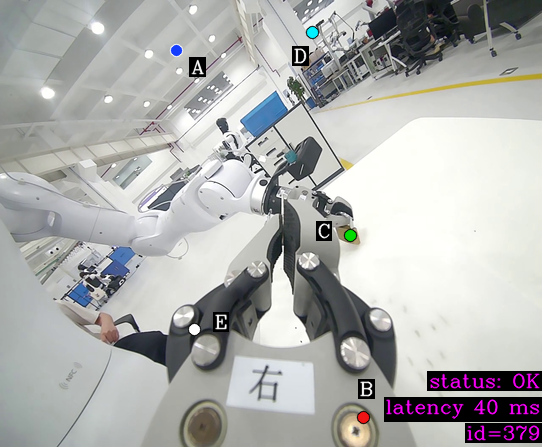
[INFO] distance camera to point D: 482.6cm
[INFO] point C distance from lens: 35.8cm
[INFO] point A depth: 412.1cm
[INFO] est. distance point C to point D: 639.2cm
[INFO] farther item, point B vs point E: point E
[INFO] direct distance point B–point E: 5.4cm
